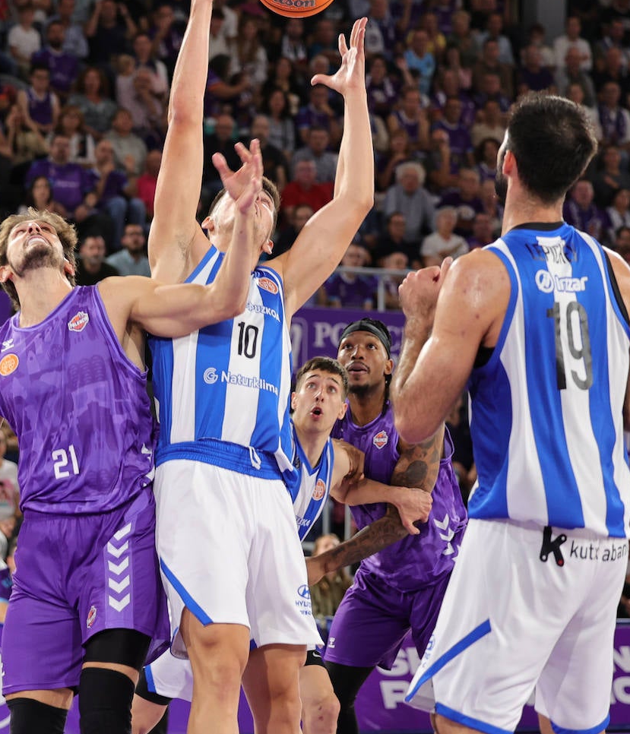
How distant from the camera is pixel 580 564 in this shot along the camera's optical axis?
163 inches

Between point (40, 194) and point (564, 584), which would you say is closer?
point (564, 584)

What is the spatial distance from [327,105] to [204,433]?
1332 centimetres

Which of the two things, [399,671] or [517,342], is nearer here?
[517,342]

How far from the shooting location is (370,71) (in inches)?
724

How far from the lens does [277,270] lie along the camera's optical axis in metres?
5.47

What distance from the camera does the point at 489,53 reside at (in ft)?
63.2

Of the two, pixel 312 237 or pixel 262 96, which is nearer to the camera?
pixel 312 237

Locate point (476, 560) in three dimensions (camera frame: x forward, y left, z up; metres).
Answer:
(4.15, -0.46, -0.55)

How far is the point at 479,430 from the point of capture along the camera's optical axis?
425cm

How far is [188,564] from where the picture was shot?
15.6ft

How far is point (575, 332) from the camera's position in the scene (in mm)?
4181

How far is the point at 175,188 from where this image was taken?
531 centimetres

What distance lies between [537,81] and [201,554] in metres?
15.5

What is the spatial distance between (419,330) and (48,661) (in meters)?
1.69

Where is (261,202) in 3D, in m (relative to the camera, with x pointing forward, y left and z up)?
(5.33, 0.20, 0.61)

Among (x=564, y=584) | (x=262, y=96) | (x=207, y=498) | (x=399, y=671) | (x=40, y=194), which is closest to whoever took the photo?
(x=564, y=584)

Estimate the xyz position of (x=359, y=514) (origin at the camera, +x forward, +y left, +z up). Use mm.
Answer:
(7072, -214, -716)

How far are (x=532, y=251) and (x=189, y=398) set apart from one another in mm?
1389

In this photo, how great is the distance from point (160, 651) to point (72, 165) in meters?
10.4

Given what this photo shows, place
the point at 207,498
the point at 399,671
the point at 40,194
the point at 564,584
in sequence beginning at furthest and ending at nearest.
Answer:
the point at 40,194 → the point at 399,671 → the point at 207,498 → the point at 564,584

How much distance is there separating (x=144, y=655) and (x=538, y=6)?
16.9 m

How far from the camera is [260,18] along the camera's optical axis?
734 inches
